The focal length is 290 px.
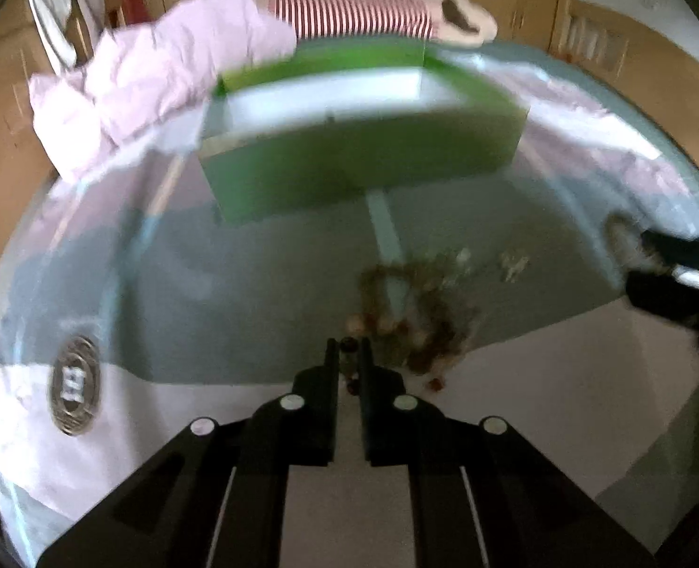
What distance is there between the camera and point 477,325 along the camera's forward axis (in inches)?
6.44

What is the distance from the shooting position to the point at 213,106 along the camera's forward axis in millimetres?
210

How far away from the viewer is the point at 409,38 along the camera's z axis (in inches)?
24.35

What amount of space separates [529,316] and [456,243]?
0.07 m

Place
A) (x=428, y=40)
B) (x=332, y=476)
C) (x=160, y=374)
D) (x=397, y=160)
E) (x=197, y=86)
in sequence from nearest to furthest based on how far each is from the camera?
1. (x=332, y=476)
2. (x=160, y=374)
3. (x=397, y=160)
4. (x=197, y=86)
5. (x=428, y=40)

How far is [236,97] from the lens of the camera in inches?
11.01

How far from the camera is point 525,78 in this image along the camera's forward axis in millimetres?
451

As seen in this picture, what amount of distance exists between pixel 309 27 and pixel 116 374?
0.93 m

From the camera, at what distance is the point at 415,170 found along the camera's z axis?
0.22 m

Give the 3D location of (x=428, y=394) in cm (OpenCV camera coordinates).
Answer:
(4.2, 5.9, 14.3)

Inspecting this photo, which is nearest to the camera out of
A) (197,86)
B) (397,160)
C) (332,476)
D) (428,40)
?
(332,476)

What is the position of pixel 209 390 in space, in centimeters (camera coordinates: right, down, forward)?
(-8.0, 6.2, 14.4)

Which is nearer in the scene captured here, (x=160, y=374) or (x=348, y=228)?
(x=160, y=374)

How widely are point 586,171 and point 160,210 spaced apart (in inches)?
18.91

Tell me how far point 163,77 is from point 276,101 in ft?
0.74

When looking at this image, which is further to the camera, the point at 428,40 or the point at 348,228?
the point at 428,40

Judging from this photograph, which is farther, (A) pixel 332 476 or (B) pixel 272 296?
(B) pixel 272 296

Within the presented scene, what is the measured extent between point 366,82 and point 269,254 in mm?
279

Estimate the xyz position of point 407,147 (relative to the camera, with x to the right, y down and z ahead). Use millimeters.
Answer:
(44, -101, 197)

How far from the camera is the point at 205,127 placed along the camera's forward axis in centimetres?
17.8

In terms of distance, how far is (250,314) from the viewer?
0.17 m

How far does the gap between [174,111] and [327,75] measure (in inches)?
10.26

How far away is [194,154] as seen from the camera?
27.3 cm
